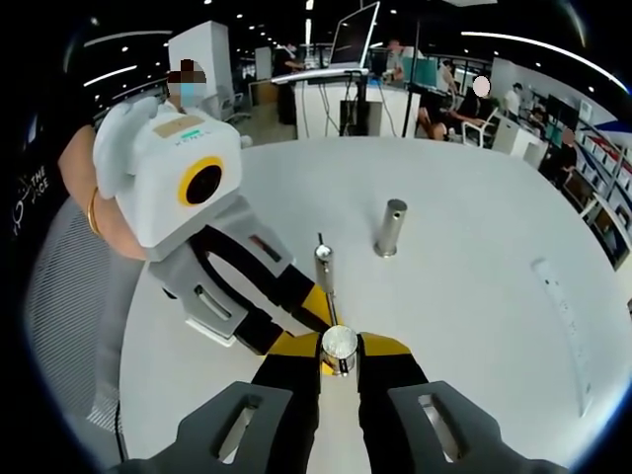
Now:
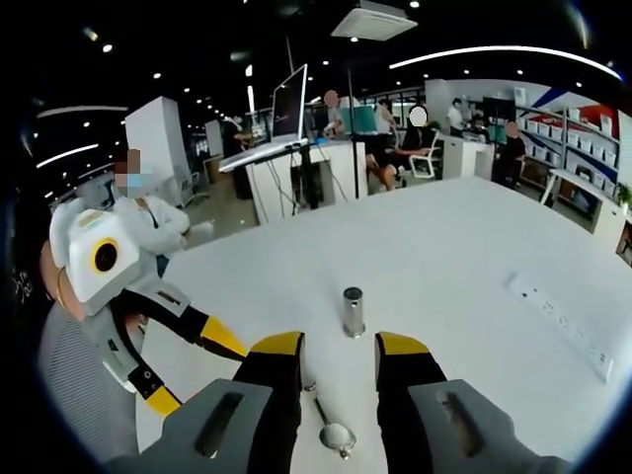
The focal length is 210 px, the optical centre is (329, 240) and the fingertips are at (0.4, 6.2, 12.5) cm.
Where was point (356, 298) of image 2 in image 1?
[400, 209]
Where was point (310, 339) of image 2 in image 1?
[337, 252]
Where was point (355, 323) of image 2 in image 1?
[389, 240]
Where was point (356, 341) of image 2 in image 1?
[385, 261]
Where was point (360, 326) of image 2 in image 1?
[393, 247]
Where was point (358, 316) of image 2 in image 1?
[395, 234]
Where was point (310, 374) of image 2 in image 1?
[329, 286]
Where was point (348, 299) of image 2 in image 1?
[391, 210]
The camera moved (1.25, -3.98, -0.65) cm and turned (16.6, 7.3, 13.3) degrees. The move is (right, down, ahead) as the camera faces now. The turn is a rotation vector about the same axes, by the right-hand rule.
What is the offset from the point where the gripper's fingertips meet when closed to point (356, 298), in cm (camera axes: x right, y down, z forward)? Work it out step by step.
Same point in image 1: (400, 209)
Lens distortion: too large to triangulate
Estimated depth ≈ 19.3 cm
Right of the camera ≈ 2.6 cm
Down from the camera ≈ 5.5 cm
Offset = (right, down, depth) - fingertips = (2.6, 5.5, 19.3) - (0.4, 6.2, 12.5) = (2.2, -0.7, 6.8) cm
Would closing now pinch that exact spot? no
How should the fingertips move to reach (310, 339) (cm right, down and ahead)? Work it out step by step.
Same point in image 1: (337, 252)
Lens distortion: too large to triangulate
Estimated depth ≈ 22.7 cm
Right of the camera ≈ -2.2 cm
Down from the camera ≈ 11.6 cm
Offset = (right, down, depth) - fingertips = (-2.2, 11.6, 22.7) - (0.4, 6.2, 12.5) = (-2.6, 5.4, 10.2) cm
Would closing now pinch that exact spot? no
